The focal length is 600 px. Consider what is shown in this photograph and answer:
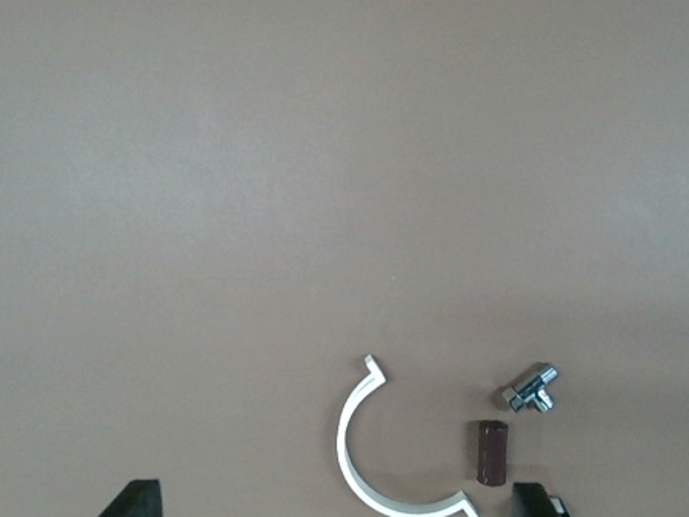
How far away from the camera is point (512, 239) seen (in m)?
0.598

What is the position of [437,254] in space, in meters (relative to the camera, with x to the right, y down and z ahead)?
(0.095, -0.003, 0.602)

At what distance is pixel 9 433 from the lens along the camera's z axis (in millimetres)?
629

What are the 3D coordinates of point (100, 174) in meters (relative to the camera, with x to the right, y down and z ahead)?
(-0.244, -0.083, 0.614)

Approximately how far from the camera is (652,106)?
587 millimetres

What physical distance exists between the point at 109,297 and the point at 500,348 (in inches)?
15.88

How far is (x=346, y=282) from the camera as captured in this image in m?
0.607

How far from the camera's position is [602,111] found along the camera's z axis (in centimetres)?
58.9

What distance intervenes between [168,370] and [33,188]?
0.746 ft

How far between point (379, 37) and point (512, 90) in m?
0.142

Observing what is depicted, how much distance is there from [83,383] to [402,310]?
33.9cm

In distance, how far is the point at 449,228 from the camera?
0.600 metres

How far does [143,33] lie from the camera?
23.88 inches

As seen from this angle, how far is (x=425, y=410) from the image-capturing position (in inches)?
23.92

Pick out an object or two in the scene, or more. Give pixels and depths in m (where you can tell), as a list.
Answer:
- white half-ring [356,477]
- brown block [492,451]: 0.584 m
- metal fitting [531,391]: 0.584 m
